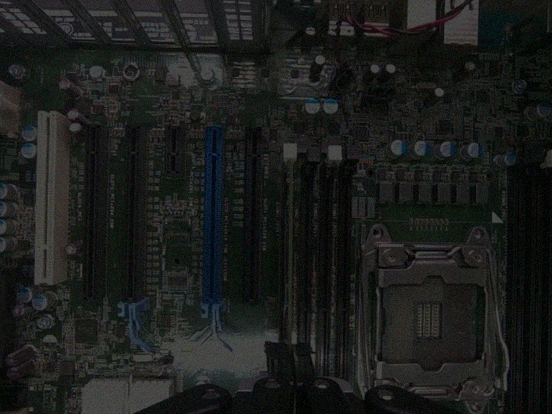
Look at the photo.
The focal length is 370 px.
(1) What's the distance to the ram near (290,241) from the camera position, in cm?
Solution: 19.5 centimeters.
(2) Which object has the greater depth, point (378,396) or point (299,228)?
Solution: Point (299,228).
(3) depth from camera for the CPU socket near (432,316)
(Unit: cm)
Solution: 19.9 centimeters.
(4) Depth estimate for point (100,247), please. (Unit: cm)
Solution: 19.3 centimeters.
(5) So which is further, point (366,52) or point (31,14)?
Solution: Point (366,52).
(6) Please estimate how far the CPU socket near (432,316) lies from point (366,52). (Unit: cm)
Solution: 14.9 centimeters.
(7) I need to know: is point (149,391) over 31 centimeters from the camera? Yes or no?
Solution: No.
